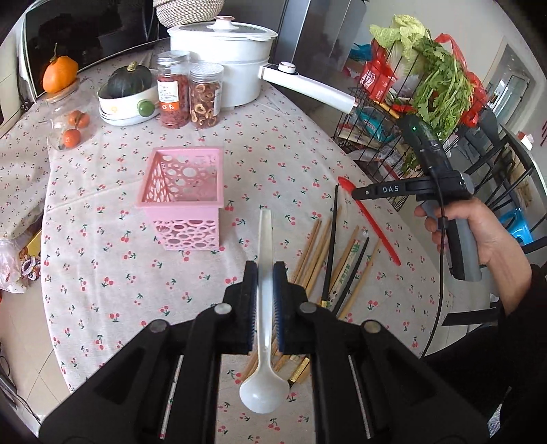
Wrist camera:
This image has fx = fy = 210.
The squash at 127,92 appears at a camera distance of 28.8 cm.
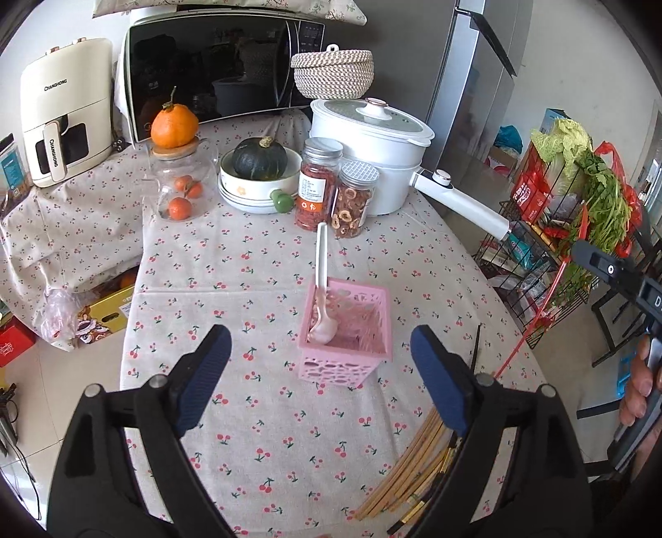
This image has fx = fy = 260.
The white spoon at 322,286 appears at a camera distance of 23.4 cm.
